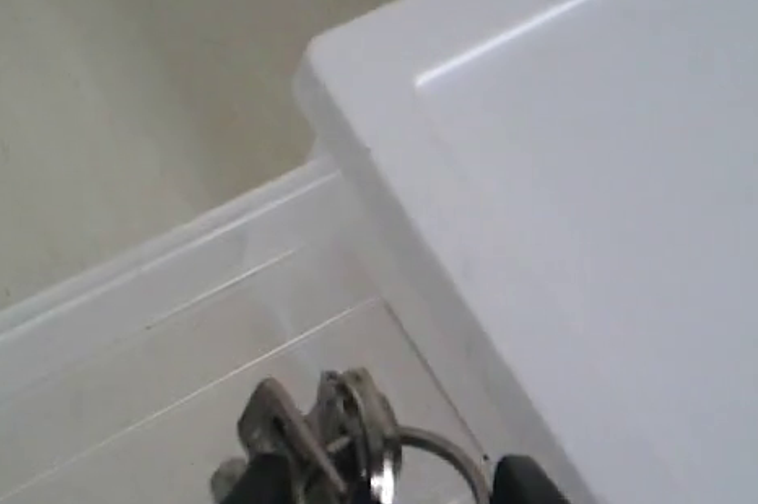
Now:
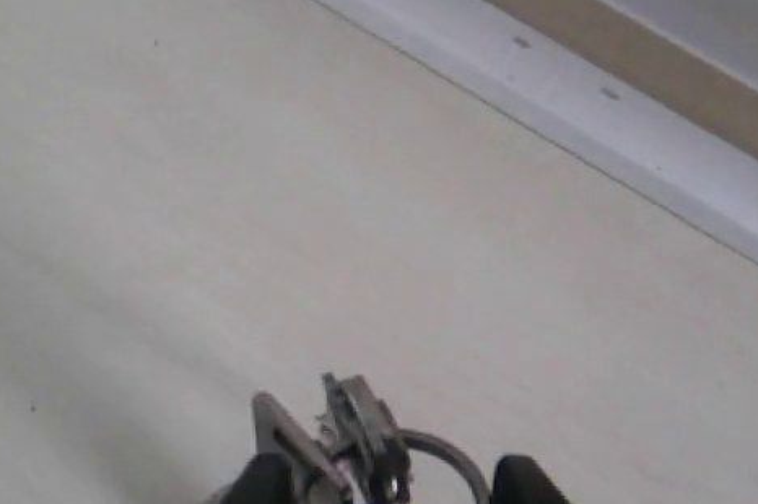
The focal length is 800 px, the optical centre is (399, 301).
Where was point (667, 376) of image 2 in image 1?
out of view
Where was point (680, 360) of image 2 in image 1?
out of view
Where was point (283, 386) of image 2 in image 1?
out of view
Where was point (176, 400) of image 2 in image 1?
out of view
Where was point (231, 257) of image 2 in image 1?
out of view
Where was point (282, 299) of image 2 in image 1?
out of view
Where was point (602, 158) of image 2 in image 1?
out of view
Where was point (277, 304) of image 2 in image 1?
out of view
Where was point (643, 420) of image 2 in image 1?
out of view
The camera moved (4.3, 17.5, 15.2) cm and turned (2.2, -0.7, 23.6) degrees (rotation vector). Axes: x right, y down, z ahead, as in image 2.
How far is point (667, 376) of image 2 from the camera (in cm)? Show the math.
Match in image 1: out of view, so can't triangulate
Depth by eye ~ 21.3 cm
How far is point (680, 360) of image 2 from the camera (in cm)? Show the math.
Match in image 1: out of view, so can't triangulate
Depth by eye ~ 21.5 cm
